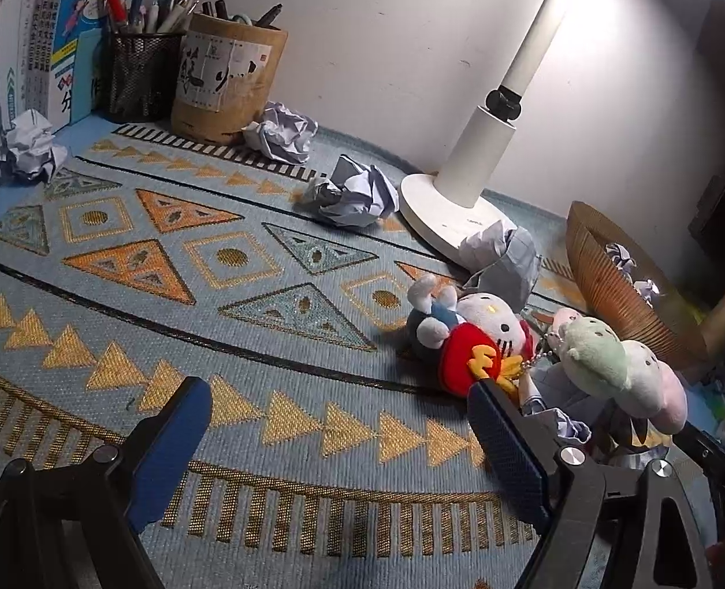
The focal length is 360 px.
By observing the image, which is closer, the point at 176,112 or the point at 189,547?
the point at 189,547

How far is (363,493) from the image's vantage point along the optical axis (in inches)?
5.30

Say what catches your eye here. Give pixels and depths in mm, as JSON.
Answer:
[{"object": "white cat plush", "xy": [479, 337], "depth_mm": 179}, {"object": "patterned rug", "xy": [225, 268], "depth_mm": 195}, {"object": "white desk lamp", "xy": [456, 210], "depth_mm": 337}, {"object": "pink-white-green dumpling plush", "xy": [624, 372], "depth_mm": 141}]

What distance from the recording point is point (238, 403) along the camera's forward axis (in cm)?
14.2

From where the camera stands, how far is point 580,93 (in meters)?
0.33

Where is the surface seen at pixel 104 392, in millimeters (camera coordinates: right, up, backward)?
(-107, -43, -117)

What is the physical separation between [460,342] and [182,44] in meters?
0.36

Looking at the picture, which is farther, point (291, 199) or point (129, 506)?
point (291, 199)

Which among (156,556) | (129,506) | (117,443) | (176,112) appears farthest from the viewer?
(176,112)

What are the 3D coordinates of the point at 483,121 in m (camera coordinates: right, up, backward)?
(0.118, 0.162, -0.295)

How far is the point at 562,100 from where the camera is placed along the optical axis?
1.109 ft

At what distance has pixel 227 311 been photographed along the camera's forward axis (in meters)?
0.17

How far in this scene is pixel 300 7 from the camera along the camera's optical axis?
27.6cm

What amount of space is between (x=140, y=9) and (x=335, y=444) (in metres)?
0.42

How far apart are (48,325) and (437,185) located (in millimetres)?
352

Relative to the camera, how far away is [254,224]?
23.2 cm

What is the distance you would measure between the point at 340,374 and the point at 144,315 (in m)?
0.10

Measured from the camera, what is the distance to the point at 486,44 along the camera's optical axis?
30.1 centimetres
